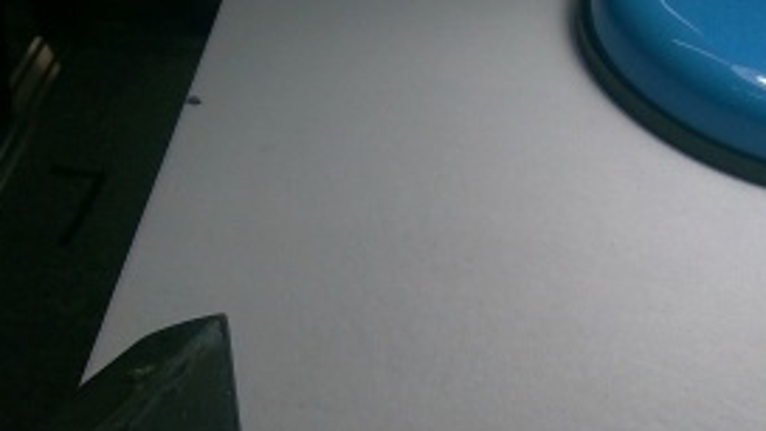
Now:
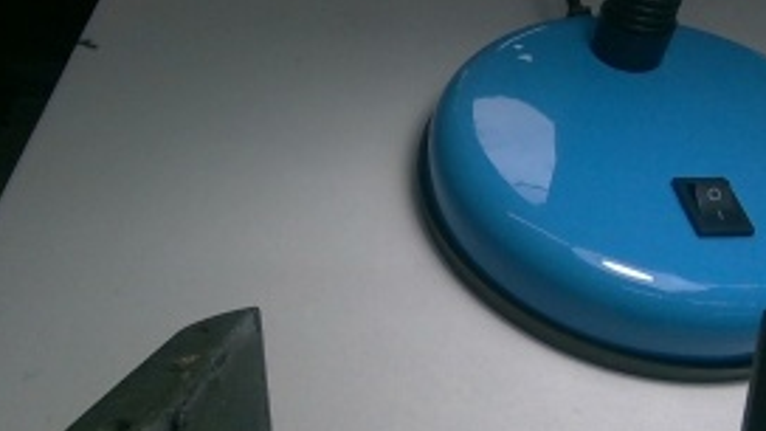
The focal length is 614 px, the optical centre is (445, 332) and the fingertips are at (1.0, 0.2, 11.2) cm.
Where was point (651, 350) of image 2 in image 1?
out of view
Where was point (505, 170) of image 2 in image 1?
[670, 5]
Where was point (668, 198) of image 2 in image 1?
out of view
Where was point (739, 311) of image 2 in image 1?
out of view
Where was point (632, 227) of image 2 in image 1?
out of view
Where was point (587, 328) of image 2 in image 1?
[737, 142]
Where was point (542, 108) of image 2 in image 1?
out of view
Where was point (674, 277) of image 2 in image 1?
out of view
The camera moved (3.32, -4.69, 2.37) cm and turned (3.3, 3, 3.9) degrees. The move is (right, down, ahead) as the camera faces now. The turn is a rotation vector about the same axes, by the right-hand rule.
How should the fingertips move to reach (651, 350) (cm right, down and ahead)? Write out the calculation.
In image 1: out of view, so can't triangulate
Depth by eye ≈ 15.1 cm
Right of the camera = (x - centre x) × depth / focal length = (651 - 445) × 15.1 / 614 = 5.1 cm
Down from the camera = (y - centre y) × depth / focal length = (350 - 332) × 15.1 / 614 = 0.4 cm
From the fingertips = (right, down, depth) - fingertips = (5.1, 0.4, 15.1) - (1.0, 0.2, 11.2) = (4.1, 0.2, 3.9) cm
Between the fingers? no
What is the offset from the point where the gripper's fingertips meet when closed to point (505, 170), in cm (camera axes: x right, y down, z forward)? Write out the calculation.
In image 1: (670, 5)
Lens distortion: small
Corrected for the turn = (670, 5) rotated by (-3.3, -3, -3.9) degrees = (608, 41)
Disparity in y = 41 - 170 = -129 px
Pixels from centre = 41 - 332 = -291 px
Depth = (focal length × move down - pixels from centre × move ahead) / disparity = (614 × (-4.69) - (-291) × 2.37) / (-129) = (-2879.66 - (-689.67)) / (-129) = -2189.99 / (-129) = 17.0 cm
Right of the camera = (x - centre x) × depth / focal length = (505 - 445) × 17.0 / 614 = 1.7 cm
Down from the camera = (y - centre y) × depth / focal length = (170 - 332) × 17.0 / 614 = -4.5 cm
From the fingertips = (right, down, depth) - fingertips = (1.7, -4.5, 17.0) - (1.0, 0.2, 11.2) = (0.7, -4.7, 5.8) cm
Between the fingers? no
